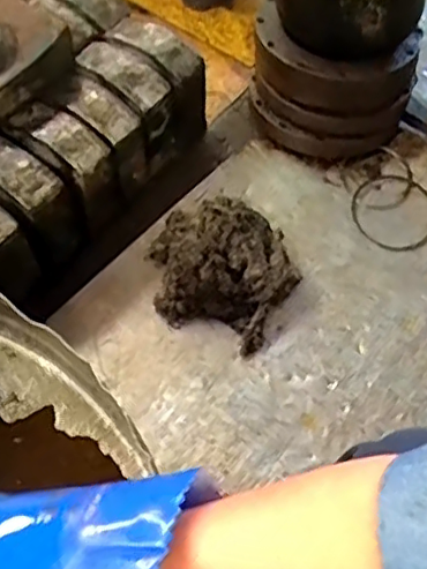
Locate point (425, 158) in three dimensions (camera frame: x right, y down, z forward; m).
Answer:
(0.305, -0.181, 0.985)

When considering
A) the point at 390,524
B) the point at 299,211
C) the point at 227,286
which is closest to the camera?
the point at 390,524

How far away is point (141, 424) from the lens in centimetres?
84.5

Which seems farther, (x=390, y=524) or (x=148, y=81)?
(x=148, y=81)

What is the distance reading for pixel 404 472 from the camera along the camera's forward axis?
288 mm

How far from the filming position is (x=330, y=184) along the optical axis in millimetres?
1000

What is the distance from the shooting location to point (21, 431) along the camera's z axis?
559mm

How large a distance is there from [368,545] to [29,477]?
0.335 meters

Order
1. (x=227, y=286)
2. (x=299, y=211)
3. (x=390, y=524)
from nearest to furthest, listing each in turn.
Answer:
(x=390, y=524) → (x=227, y=286) → (x=299, y=211)

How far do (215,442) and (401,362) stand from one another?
0.261 meters

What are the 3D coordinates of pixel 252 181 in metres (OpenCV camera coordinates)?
(0.056, -0.148, 1.000)

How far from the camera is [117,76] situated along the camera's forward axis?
96.5 centimetres

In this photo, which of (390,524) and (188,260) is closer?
(390,524)

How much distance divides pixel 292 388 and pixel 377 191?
325 mm

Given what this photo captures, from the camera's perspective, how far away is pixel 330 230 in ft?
3.193

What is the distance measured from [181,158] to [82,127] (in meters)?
0.193

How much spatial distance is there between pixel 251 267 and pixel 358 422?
24.5 centimetres

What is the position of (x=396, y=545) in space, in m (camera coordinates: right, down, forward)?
(0.074, 0.105, 0.274)

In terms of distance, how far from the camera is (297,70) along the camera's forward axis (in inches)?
37.39

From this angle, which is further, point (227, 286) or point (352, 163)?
point (352, 163)

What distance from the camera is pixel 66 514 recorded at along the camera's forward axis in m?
0.319

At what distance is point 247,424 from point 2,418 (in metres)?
0.351

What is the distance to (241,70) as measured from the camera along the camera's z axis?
118.7cm
